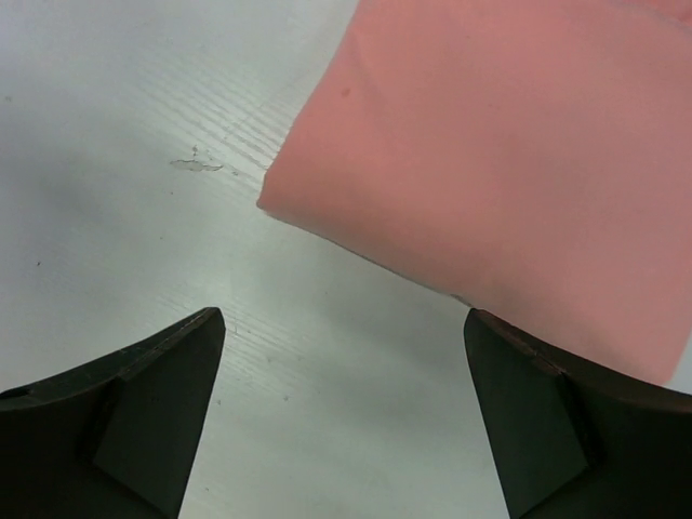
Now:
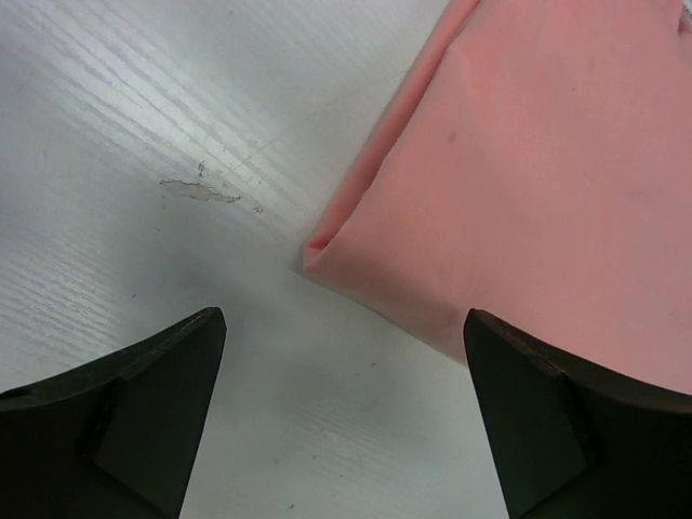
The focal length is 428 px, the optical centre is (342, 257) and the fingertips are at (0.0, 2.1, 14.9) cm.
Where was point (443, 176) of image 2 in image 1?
[341, 122]
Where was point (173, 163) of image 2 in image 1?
[176, 149]
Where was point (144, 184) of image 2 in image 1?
[158, 165]
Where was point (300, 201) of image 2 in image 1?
[263, 164]
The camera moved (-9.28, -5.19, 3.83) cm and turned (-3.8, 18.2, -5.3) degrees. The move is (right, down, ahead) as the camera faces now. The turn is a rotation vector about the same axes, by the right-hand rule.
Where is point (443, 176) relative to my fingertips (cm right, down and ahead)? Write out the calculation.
Same point in image 1: (341, 122)
Lens distortion: small
Without the rotation = (341, 122) rotated by (3.8, -18.2, 5.3) degrees = (214, 76)
Disparity in x = 214 − 443 = -229 px
Pixels from centre = 214 − 342 = -128 px
Depth = (focal length × move right − pixels from centre × move ahead) / disparity = (428 × (-9.28) − (-128) × 3.83) / (-229) = (-3971.84 − (-490.24)) / (-229) = -3481.6 / (-229) = 15.2 cm
Right of the camera = (x − centre x) × depth / focal length = (443 − 342) × 15.2 / 428 = 3.6 cm
Down from the camera = (y − centre y) × depth / focal length = (176 − 257) × 15.2 / 428 = -2.9 cm
From the fingertips = (right, down, depth) − fingertips = (3.6, -2.9, 15.2) − (0.0, 2.1, 14.9) = (3.6, -5.0, 0.3) cm
Between the fingers? no
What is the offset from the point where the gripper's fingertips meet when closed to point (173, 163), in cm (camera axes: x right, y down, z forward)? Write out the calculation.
Same point in image 1: (176, 149)
Lens distortion: small
Without the rotation = (176, 149) rotated by (3.8, -18.2, 5.3) degrees = (0, 67)
Disparity in x = 0 − 173 = -173 px
Pixels from centre = 0 − 342 = -342 px
Depth = (focal length × move right − pixels from centre × move ahead) / disparity = (428 × (-9.28) − (-342) × 3.83) / (-173) = (-3971.84 − (-1309.86)) / (-173) = -2661.98 / (-173) = 15.4 cm
Right of the camera = (x − centre x) × depth / focal length = (173 − 342) × 15.4 / 428 = -6.1 cm
Down from the camera = (y − centre y) × depth / focal length = (163 − 257) × 15.4 / 428 = -3.4 cm
From the fingertips = (right, down, depth) − fingertips = (-6.1, -3.4, 15.4) − (0.0, 2.1, 14.9) = (-6.1, -5.5, 0.5) cm
Between the fingers? no
